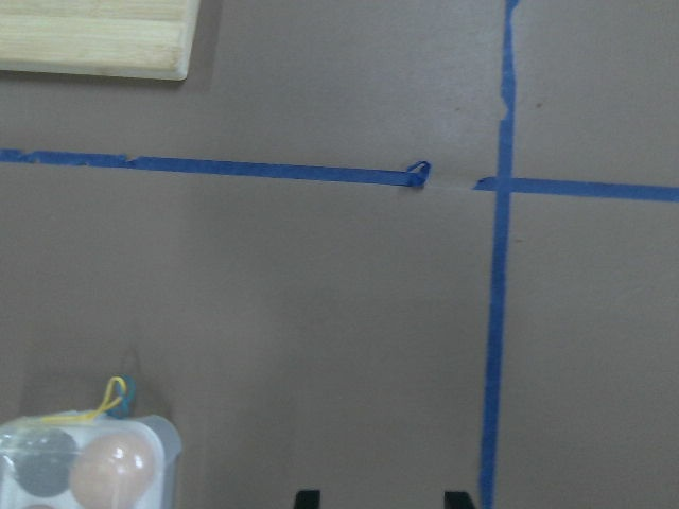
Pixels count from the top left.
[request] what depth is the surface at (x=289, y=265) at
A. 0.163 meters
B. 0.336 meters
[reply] B. 0.336 meters
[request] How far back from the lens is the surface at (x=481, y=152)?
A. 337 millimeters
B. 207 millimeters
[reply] A. 337 millimeters
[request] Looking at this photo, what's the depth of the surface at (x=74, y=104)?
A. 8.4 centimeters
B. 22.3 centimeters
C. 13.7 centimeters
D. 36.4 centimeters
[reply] D. 36.4 centimeters
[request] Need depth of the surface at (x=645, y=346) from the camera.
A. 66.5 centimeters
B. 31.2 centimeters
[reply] B. 31.2 centimeters
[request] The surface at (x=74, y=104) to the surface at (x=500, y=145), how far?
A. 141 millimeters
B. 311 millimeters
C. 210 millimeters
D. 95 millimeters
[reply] B. 311 millimeters
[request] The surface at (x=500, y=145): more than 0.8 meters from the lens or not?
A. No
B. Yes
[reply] A. No
